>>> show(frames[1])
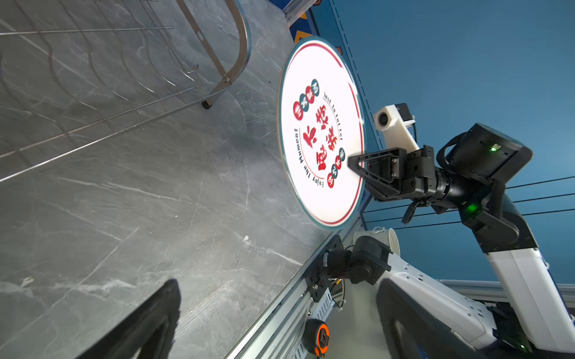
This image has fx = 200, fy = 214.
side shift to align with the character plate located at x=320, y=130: 2.0 inches to the right.
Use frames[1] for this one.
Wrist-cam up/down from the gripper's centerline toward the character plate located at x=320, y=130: Up.
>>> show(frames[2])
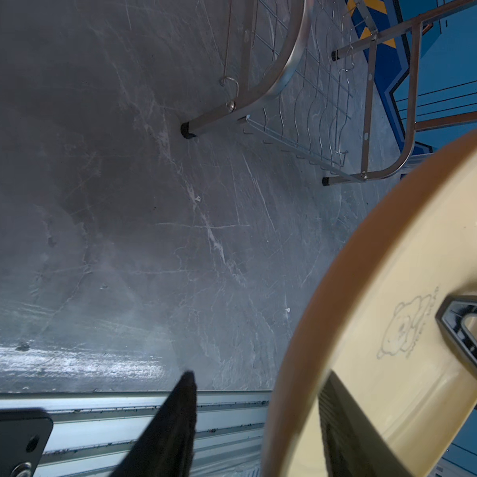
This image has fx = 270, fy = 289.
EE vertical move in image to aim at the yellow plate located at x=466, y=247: Up.
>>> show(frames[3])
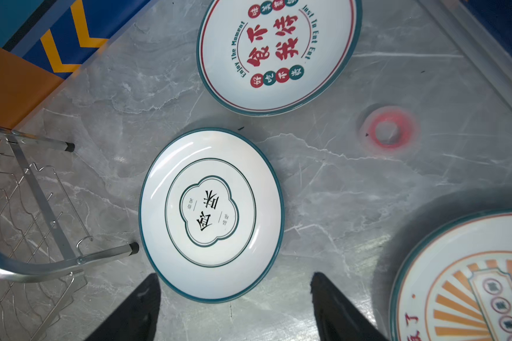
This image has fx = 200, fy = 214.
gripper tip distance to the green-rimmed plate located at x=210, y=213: 6.8 inches.
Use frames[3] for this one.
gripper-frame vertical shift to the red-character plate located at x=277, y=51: 4.0 inches up.
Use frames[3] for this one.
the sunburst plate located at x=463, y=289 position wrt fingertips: 8.1 inches to the right / 3.2 inches down / 1.9 inches forward.
